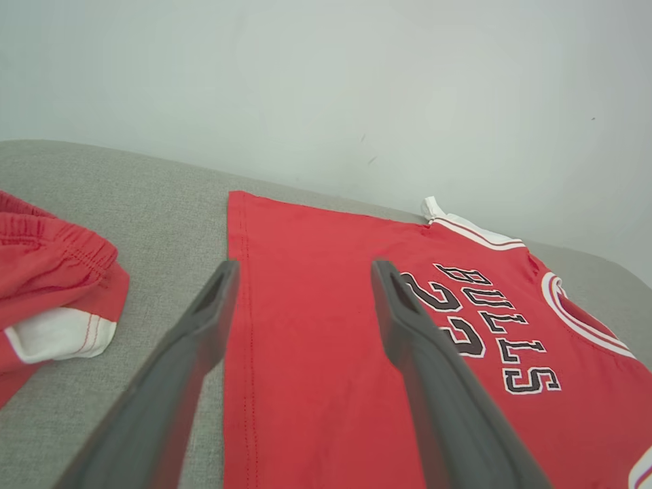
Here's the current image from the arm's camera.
Input: Estimate the distance that separates the surface at <126, 278> and the surface at <568, 436>.
Output: About 34.1cm.
Input: What depth does the camera see the surface at <227, 272> at?
Output: About 9.6cm.
Input: What's the range from the camera to the surface at <568, 436>?
Output: About 25.7cm.
Input: The surface at <227, 272> and the surface at <454, 102>: distance?
Output: About 57.5cm.
Input: Any idea how far the surface at <647, 397> is from the surface at <343, 113>?
Output: About 49.5cm.
Input: the depth at the surface at <265, 134>?
Output: About 52.9cm.
Input: I need to know which is nearer the camera, the surface at <126, 278> or the surface at <647, 397>.
Output: The surface at <126, 278>.
Input: From the camera's point of view, is the surface at <343, 113> more than 40cm away? Reply YES or NO.
Output: YES.
